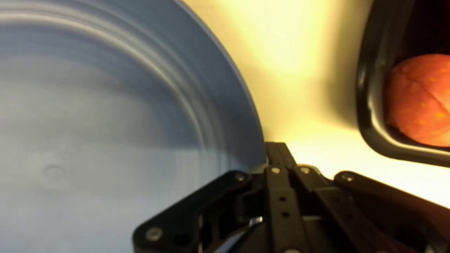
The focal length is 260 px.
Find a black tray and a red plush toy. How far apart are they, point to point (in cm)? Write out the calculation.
Black tray: at (417, 26), depth ≈ 15.8 cm
Red plush toy: at (417, 84), depth ≈ 13.3 cm
Offset in the image plane ≈ 4.3 cm
Depth offset = 15.8 − 13.3 = 2.5 cm
Straight-line distance = √(offset in the image plane² + depth offset²) = √(4.3² + 2.5²) = 5.0 cm
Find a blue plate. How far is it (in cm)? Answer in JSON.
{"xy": [130, 123], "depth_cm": 17.3}
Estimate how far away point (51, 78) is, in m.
0.159
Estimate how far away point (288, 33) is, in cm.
15.8
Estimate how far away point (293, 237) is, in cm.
7.6
